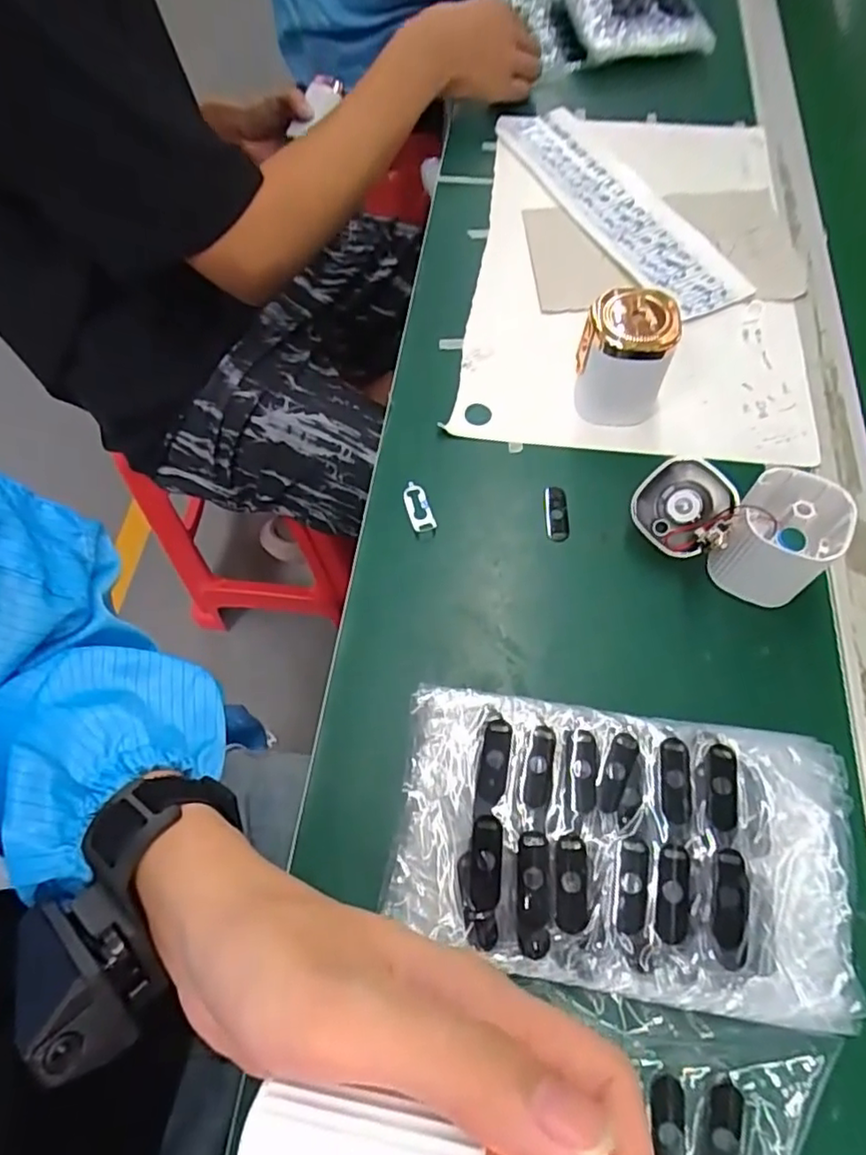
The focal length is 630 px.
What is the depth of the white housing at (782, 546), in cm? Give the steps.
Edges: (827, 479), (744, 602)
Physical span: about 8.6 cm
Apparent span = sqrt((827 - 744)^2 + (602 - 479)^2) = 148 px
Depth = focal length * physical span / apparent span = 630 * 8.6 / 148 = 36.6 cm
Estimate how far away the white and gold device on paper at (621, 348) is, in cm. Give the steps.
Edges: (644, 287), (603, 426)
Physical span: about 9.8 cm
Apparent span = sqrt((644 - 603)^2 + (426 - 287)^2) = 145 px
Depth = focal length * physical span / apparent span = 630 * 9.8 / 145 = 42.6 cm
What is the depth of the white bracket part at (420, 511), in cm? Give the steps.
Edges: (408, 482), (427, 533)
Physical span: about 3.6 cm
Apparent span = sqrt((427 - 408)^2 + (533 - 482)^2) = 54 px
Depth = focal length * physical span / apparent span = 630 * 3.6 / 54 = 42.0 cm
